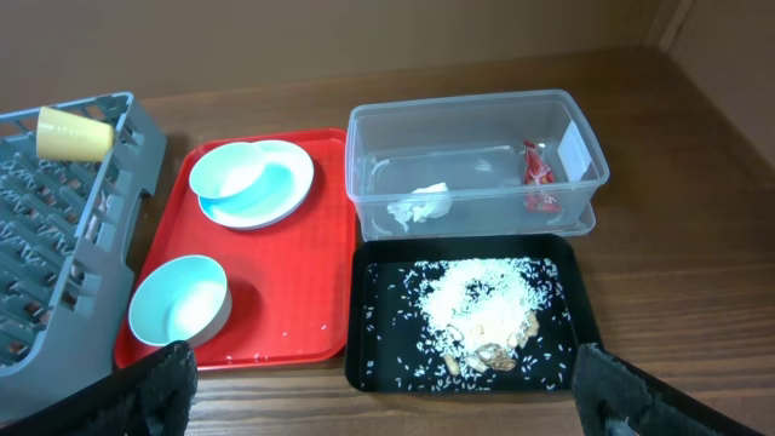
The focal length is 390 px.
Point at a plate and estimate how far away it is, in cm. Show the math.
Location: (283, 183)
Edge pixels: (223, 226), (305, 152)
Size in pixels = √((305 − 223)² + (226 − 152)²) = 110 px
Real size ≈ 17.2 cm
Depth = focal length × real size / size in pixels = 390 × 17.2 / 110 = 61.0 cm
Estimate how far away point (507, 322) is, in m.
0.46
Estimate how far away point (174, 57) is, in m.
0.77
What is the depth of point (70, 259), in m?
0.45
